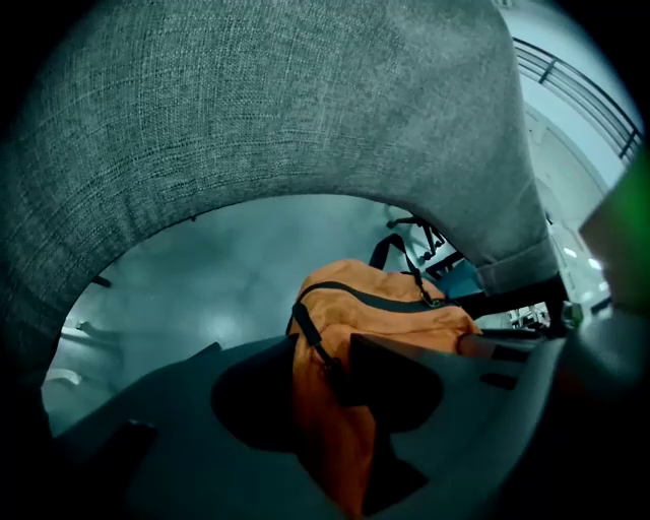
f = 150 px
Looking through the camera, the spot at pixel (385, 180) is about 10.7 centimeters away.
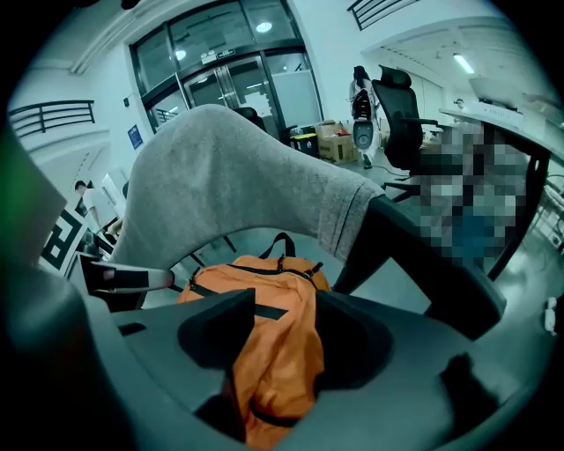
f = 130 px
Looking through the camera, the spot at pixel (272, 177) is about 18.2 centimeters away.
